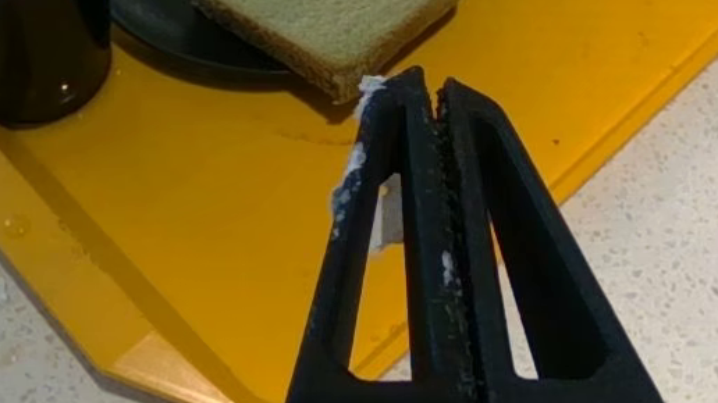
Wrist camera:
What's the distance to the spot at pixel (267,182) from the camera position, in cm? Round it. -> 41cm
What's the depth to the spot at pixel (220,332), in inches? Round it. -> 14in
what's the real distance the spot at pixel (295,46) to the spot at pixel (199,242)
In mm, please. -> 96mm
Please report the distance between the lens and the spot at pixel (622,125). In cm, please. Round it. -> 41cm
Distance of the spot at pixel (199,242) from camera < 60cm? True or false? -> True
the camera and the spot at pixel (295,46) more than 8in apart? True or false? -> True
